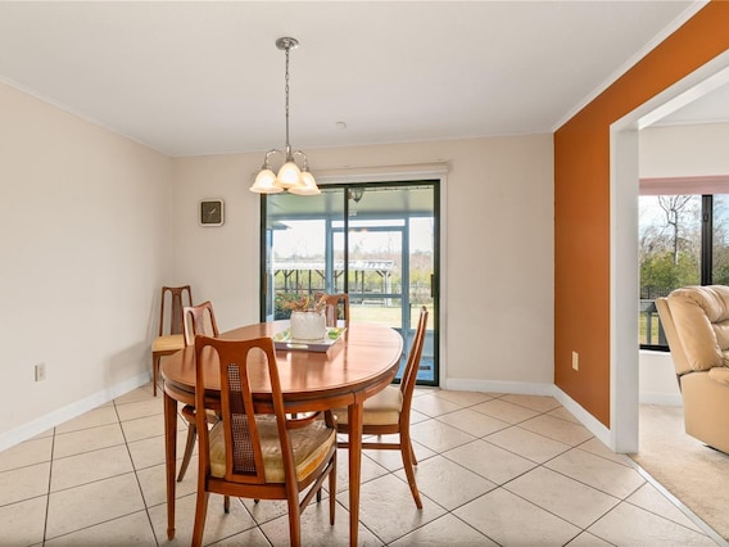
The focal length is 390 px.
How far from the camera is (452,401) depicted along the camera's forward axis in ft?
11.3

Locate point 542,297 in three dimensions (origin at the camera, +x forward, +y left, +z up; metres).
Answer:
(3.61, -1.62, -0.22)

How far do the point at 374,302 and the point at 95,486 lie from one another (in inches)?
108

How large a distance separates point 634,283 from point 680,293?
487 millimetres

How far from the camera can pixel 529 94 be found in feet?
9.20

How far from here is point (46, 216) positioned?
2.71 m

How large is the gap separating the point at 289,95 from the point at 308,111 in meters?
0.31

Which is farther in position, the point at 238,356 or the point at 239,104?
the point at 239,104

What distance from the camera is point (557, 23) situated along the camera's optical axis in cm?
198

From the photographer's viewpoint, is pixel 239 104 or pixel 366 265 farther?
pixel 366 265

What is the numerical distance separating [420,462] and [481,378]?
1559 millimetres

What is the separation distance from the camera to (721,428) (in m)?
2.46

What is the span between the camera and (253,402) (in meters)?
1.32

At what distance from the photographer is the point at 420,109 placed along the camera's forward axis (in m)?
3.04

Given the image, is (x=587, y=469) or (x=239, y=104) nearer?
(x=587, y=469)

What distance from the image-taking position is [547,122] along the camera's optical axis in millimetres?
3359

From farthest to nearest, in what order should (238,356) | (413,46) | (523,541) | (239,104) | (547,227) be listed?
(547,227), (239,104), (413,46), (523,541), (238,356)

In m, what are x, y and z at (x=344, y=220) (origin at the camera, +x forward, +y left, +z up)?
(4.04, 0.22, 0.56)

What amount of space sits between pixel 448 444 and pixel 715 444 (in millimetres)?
1632

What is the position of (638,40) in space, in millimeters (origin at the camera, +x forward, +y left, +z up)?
(2142, -1466, 1251)

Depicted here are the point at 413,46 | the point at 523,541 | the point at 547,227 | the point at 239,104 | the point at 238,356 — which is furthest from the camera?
the point at 547,227

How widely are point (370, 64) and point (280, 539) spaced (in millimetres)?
2554

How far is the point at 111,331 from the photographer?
11.0ft
